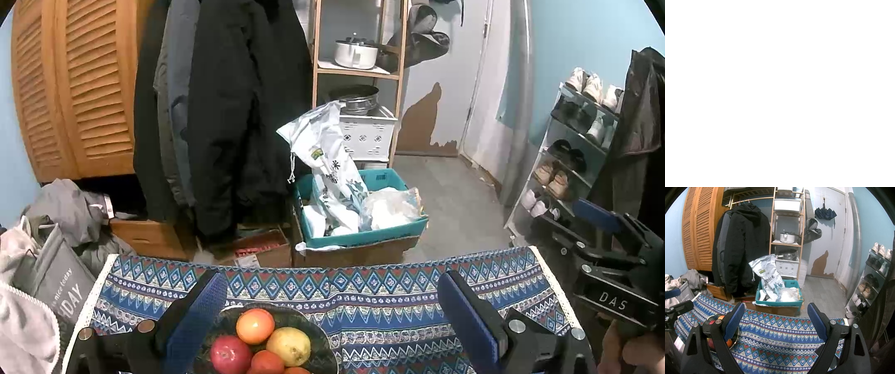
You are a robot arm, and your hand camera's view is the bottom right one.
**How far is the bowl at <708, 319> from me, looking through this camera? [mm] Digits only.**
361

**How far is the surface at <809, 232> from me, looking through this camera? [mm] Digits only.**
702

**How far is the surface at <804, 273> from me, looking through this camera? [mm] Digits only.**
1207

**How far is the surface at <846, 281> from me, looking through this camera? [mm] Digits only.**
1316

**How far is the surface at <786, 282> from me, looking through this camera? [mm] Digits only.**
835

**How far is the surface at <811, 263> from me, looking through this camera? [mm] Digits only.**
1597

